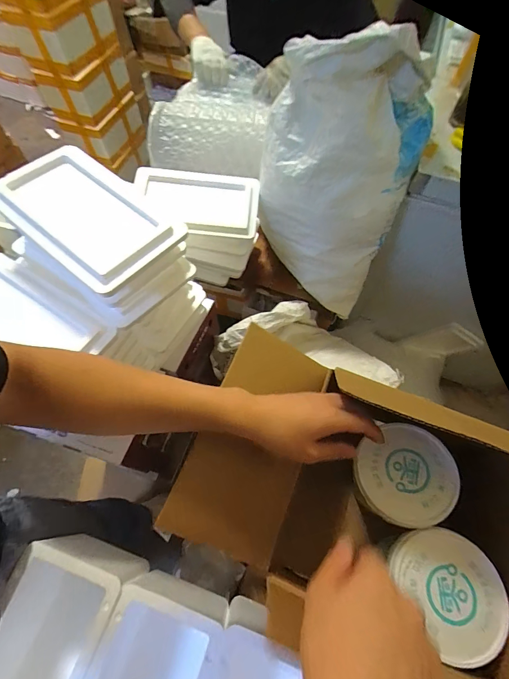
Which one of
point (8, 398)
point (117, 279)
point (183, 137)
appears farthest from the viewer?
point (183, 137)

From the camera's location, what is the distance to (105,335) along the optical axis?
49.1 centimetres

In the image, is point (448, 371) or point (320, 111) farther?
point (448, 371)

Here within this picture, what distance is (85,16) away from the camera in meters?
1.193

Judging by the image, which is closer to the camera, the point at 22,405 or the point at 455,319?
the point at 22,405

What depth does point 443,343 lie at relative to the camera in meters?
1.042

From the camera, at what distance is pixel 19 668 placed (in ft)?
1.790

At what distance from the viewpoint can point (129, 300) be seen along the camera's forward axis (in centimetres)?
50.5

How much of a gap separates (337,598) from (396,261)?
84.2 centimetres

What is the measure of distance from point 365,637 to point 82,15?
184.3 centimetres

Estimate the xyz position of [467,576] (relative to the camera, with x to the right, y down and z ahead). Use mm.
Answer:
(241, 269, 368)

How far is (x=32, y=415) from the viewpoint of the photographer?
306 mm

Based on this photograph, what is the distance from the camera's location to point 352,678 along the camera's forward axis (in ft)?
0.602

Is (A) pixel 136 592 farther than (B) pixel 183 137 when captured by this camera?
No

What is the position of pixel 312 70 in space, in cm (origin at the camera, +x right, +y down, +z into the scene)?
(9.7, -44.7, 54.1)

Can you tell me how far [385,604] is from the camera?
0.213m

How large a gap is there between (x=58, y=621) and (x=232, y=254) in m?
0.790

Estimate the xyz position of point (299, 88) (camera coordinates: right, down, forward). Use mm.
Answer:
(80, -448, 581)

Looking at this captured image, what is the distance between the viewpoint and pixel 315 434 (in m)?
0.333

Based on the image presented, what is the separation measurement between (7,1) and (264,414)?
6.243ft

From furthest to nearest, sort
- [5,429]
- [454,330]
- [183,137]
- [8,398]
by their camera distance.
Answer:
[5,429]
[454,330]
[183,137]
[8,398]

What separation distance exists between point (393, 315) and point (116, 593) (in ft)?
3.284

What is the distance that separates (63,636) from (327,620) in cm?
64.6
